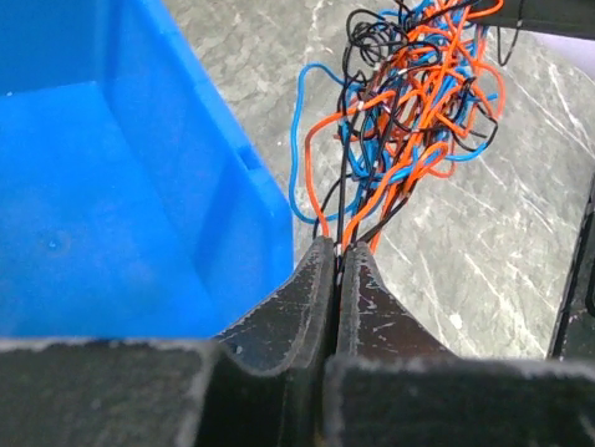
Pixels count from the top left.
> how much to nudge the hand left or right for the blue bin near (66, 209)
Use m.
0.169 meters to the left, approximately.
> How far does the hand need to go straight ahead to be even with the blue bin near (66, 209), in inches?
4.1 inches along the approach axis.
